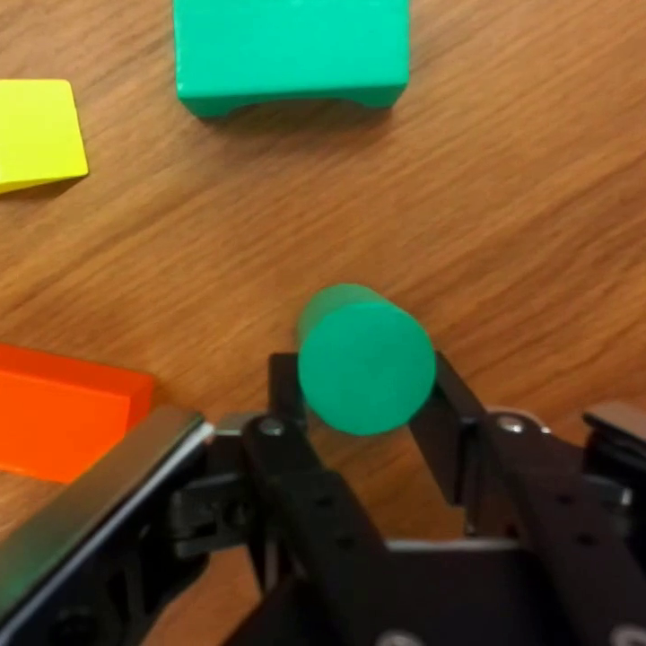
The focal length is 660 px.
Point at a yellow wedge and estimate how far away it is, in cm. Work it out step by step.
Location: (19, 135)
Endpoints: (4, 79), (27, 187)
Span in pixels = √((27 - 4)² + (187 - 79)²) = 110 px
Physical span ≈ 3.1 cm
Depth = focal length · physical span / span in pixels = 660 · 3.1 / 110 = 18.6 cm
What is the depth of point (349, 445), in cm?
12.0
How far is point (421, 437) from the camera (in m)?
0.123
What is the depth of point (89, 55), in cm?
19.9
